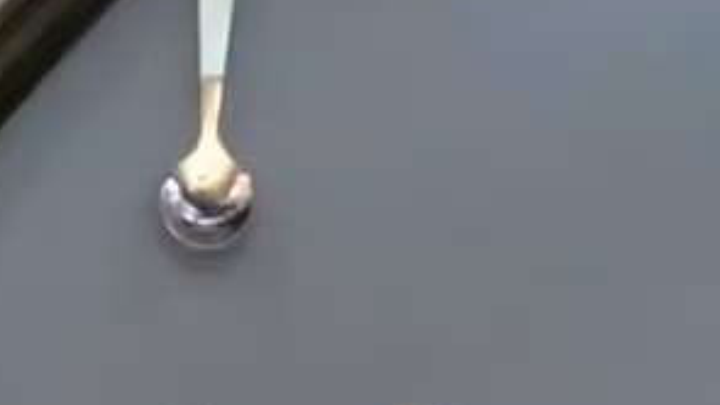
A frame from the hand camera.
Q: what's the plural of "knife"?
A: knives
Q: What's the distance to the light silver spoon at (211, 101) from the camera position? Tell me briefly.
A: It's roughly 265 mm from the lens.
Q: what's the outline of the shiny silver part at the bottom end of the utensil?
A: It has a rounded, roughly circular outline.
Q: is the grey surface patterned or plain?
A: plain, no obvious pattern
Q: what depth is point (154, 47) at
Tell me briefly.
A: It's 278 mm away.
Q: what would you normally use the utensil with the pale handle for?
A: It's normally used for stirring, scooping or eating food.
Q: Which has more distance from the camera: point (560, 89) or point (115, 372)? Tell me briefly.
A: The more distant is point (560, 89).
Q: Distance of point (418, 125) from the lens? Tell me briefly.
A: 276 mm from the camera.
